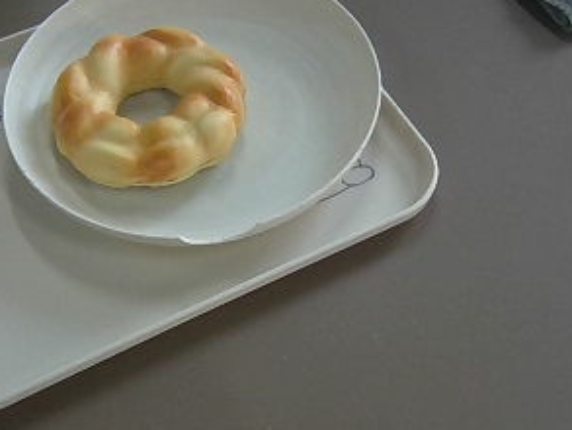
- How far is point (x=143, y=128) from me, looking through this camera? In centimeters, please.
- 47.4 centimeters from the camera.
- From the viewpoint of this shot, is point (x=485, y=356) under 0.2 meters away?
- no
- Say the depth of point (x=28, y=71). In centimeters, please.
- It's 50.7 centimeters away.
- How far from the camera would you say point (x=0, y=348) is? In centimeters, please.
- Close to 43.1 centimeters.
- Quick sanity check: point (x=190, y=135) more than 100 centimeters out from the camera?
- no
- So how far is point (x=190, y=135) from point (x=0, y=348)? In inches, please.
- About 5.4 inches, straight-line.
